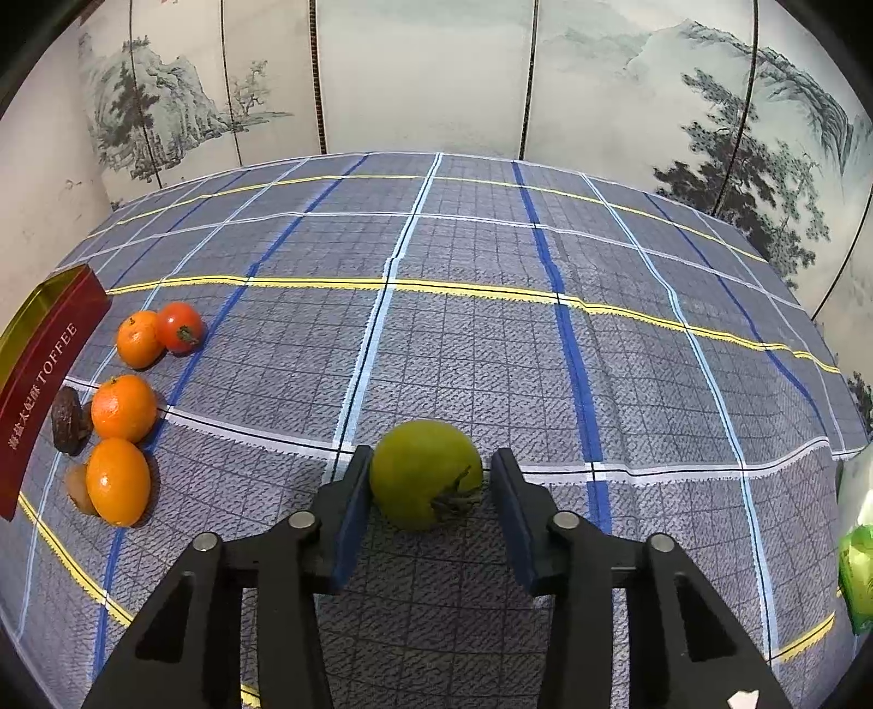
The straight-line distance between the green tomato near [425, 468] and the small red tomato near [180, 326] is 0.159m.
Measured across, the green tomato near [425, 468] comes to 0.036m.
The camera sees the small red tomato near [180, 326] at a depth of 0.149m.
